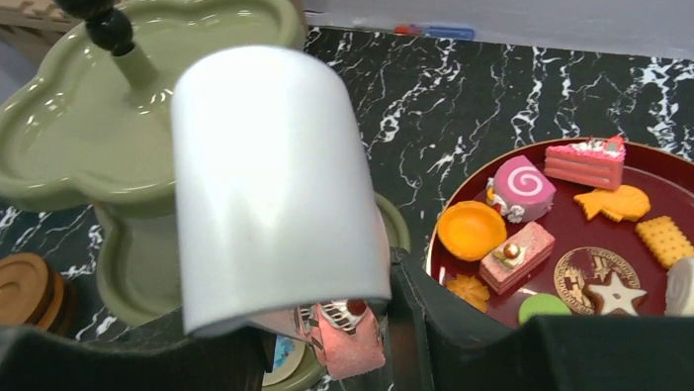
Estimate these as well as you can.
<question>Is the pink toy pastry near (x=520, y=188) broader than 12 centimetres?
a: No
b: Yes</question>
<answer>a</answer>
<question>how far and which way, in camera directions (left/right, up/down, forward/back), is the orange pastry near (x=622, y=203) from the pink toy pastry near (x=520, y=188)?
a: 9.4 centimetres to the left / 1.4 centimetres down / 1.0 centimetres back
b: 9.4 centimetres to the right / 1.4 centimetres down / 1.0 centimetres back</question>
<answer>b</answer>
